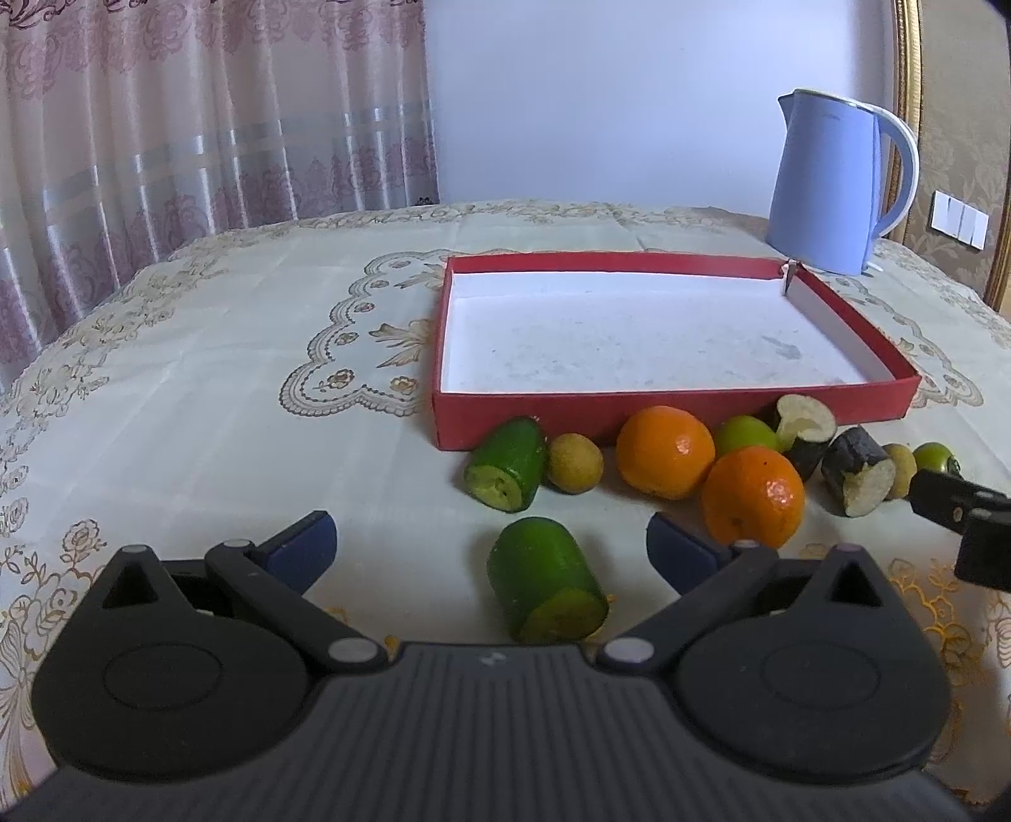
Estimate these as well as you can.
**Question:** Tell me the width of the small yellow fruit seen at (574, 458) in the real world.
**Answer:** About 0.9 inches

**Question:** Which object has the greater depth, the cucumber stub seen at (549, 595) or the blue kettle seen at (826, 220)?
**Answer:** The blue kettle

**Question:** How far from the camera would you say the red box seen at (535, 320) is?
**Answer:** About 13.0 inches

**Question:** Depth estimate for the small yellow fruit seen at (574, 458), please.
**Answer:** About 7.7 inches

